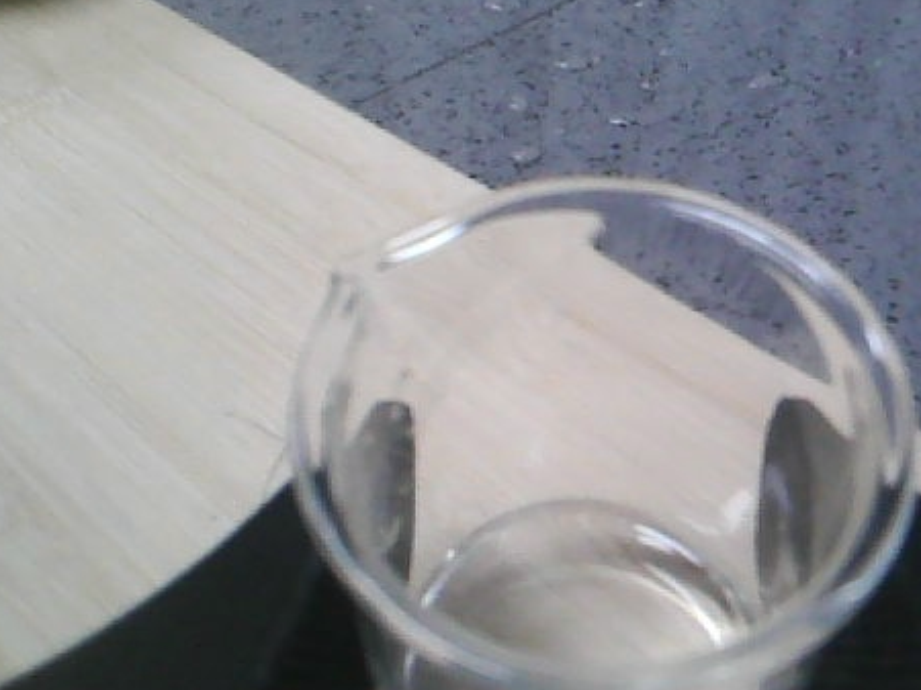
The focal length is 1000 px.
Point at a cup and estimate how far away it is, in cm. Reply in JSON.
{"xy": [604, 424], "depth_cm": 13.0}
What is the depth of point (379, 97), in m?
0.261
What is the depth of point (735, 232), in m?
0.096
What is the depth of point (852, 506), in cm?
8.9
